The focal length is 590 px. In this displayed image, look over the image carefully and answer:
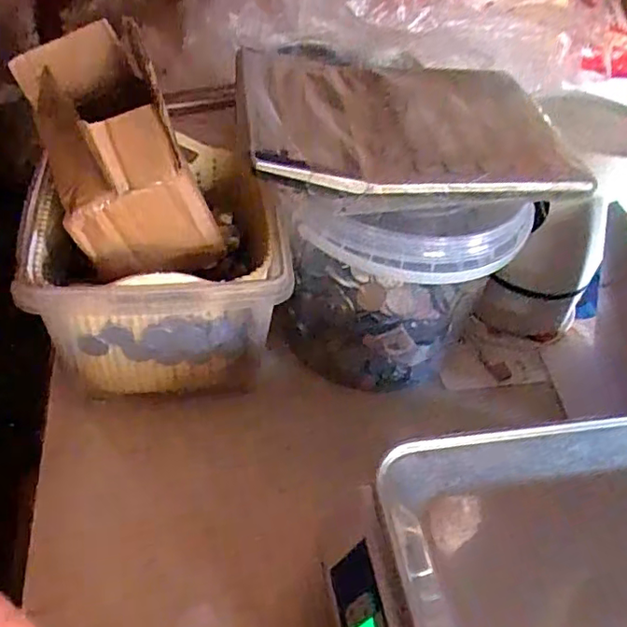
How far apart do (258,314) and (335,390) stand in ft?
0.35

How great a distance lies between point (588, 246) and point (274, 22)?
1.080 ft

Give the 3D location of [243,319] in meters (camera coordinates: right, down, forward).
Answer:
(-0.044, 0.004, 0.371)

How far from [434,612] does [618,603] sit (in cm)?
7.7

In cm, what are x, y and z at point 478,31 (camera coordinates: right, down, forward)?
(13.9, -23.7, 49.9)

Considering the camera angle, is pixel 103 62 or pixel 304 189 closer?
pixel 304 189

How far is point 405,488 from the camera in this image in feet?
0.88

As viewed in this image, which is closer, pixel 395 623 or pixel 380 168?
pixel 395 623

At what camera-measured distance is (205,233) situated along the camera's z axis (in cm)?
38.5

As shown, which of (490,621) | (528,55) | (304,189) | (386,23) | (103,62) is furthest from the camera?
(528,55)

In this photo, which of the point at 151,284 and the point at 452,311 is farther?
the point at 452,311

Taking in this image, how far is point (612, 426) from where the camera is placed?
0.972 ft

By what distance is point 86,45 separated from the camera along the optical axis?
1.299 feet

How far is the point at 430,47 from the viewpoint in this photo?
0.50 metres

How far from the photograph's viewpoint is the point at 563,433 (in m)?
0.29

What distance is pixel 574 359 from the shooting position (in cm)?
52.0

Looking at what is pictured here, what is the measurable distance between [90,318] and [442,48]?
1.200 ft

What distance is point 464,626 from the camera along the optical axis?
24.6 centimetres

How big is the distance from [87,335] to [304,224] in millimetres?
147

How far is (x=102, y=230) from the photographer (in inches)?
13.97

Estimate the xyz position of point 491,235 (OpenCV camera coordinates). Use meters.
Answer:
(0.105, -0.046, 0.351)

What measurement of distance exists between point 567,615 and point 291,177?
239 mm

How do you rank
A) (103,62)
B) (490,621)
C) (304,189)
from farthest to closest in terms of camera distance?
(103,62) > (304,189) > (490,621)
